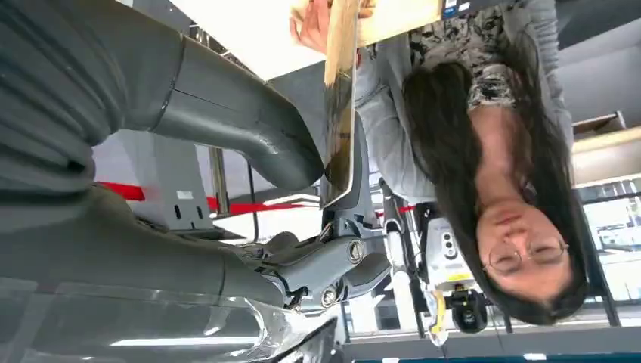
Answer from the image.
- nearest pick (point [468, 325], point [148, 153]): point [148, 153]
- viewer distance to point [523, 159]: 64 centimetres
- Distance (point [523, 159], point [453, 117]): 16 centimetres
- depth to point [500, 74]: 67 centimetres
